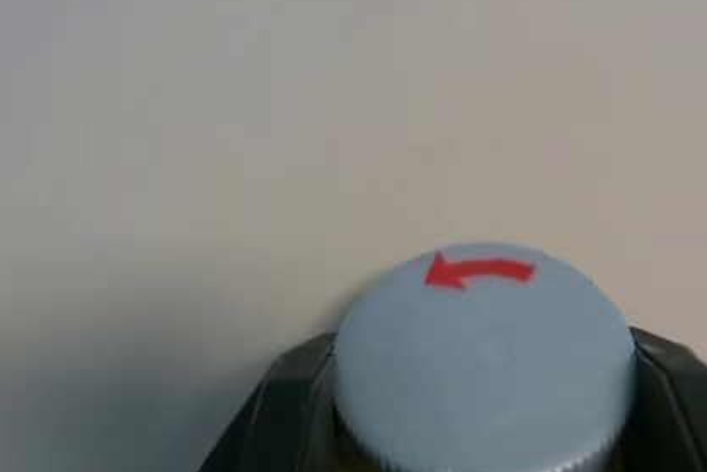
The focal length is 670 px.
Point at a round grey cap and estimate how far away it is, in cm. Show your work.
Pixel: (484, 375)
Edge pixels: (334, 382), (632, 382)
Size in pixels = 632 - 334 = 298 px
Actual size: about 4.9 cm
Depth = focal length * actual size / size in pixels = 670 * 4.9 / 298 = 11.0 cm
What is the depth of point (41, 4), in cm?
18.9
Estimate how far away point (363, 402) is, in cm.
10.8
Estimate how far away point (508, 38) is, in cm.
17.1
